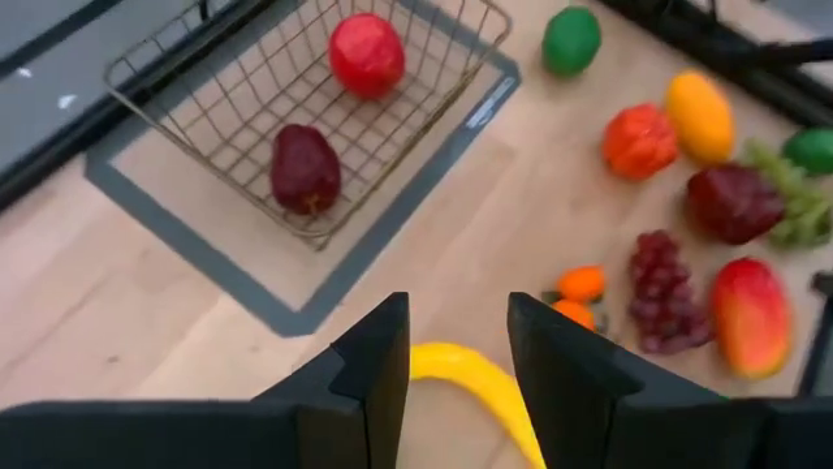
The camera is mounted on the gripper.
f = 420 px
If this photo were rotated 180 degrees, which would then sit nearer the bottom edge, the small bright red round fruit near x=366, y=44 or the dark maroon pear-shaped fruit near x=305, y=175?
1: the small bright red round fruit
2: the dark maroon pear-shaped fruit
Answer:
1
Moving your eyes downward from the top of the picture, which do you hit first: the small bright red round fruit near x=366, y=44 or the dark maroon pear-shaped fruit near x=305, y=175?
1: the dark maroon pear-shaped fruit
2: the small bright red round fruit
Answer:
2
